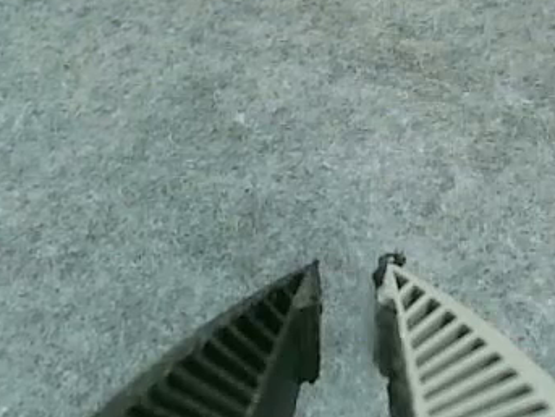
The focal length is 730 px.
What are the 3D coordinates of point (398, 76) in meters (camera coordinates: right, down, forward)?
(0.038, -0.042, 0.228)

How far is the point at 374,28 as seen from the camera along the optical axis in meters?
0.24

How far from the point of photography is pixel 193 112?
247 mm

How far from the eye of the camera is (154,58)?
0.26 metres

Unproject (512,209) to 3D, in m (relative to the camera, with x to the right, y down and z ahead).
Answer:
(0.064, 0.000, 0.195)

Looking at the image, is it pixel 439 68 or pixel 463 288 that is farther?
pixel 439 68

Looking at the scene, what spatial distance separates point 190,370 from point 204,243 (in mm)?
116

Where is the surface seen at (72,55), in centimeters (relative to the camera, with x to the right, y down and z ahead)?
(-7.6, -5.7, 27.8)

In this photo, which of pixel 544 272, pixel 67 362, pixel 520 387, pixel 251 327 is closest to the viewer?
pixel 520 387

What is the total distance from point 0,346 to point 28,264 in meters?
0.03

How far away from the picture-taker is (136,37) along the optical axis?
273 millimetres

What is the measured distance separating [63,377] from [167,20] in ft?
0.43

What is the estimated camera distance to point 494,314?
0.602ft

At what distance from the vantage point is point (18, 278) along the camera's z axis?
23.6 centimetres

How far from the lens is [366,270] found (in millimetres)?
200

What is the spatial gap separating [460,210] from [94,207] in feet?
0.38

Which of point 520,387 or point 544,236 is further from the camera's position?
point 544,236

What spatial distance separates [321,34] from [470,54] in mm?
52

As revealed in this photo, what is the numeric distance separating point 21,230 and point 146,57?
7.4cm

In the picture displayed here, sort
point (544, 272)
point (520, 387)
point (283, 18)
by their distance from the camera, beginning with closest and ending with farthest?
point (520, 387)
point (544, 272)
point (283, 18)

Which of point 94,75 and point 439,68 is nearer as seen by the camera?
point 439,68

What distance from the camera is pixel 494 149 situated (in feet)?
0.67

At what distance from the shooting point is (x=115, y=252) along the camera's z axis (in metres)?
0.23
